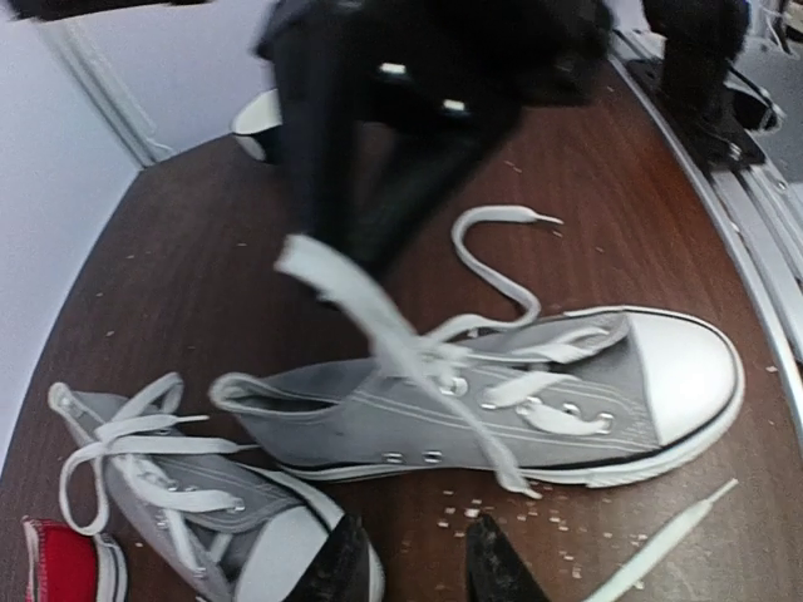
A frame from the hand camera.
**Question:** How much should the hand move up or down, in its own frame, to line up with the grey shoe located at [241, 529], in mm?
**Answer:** down: 77 mm

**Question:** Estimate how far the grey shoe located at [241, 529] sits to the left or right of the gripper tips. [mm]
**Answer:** left: 82 mm

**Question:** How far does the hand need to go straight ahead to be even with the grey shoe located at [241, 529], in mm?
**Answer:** 49 mm

